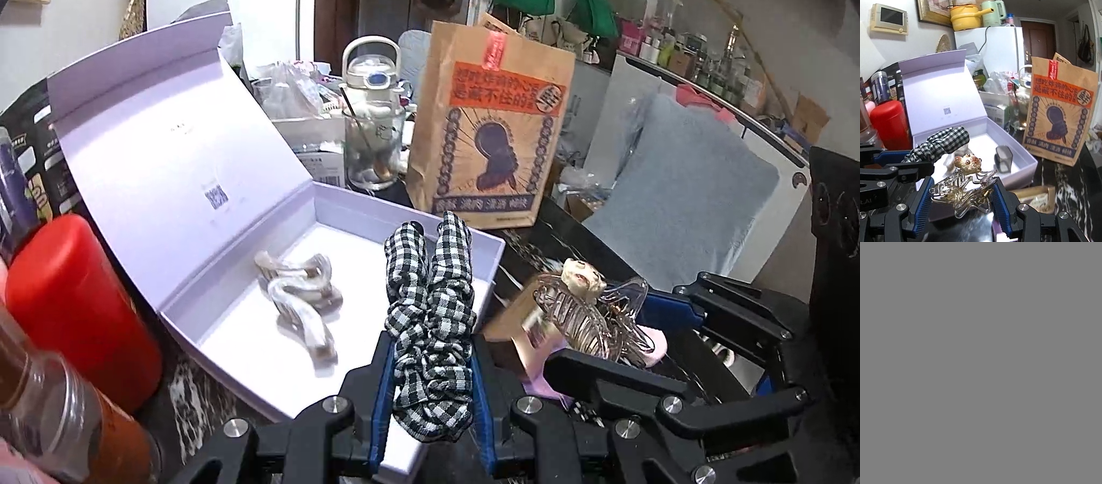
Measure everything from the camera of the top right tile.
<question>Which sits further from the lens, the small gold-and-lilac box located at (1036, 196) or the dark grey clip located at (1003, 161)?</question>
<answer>dark grey clip</answer>
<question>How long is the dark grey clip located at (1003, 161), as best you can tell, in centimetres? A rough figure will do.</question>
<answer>6</answer>
